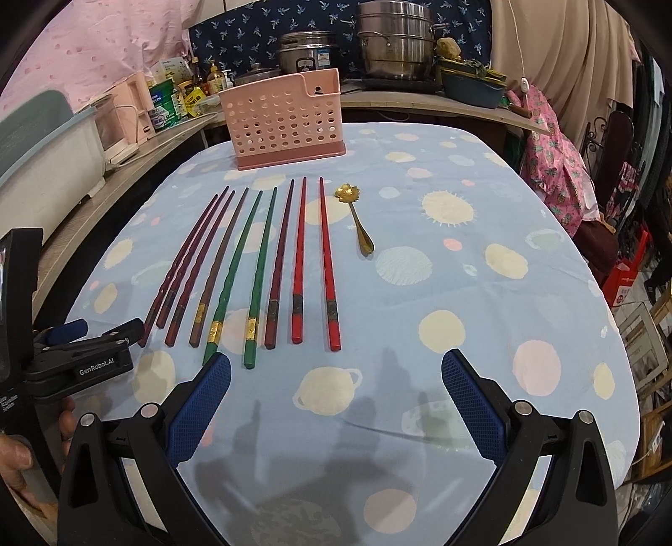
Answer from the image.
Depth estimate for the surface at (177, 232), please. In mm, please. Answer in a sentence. The depth is 291 millimetres.
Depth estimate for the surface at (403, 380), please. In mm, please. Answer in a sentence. The depth is 155 millimetres.
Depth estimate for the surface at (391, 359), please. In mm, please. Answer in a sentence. The depth is 166 millimetres.
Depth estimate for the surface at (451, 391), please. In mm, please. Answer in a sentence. The depth is 99 millimetres.
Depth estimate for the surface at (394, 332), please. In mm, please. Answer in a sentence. The depth is 179 millimetres.
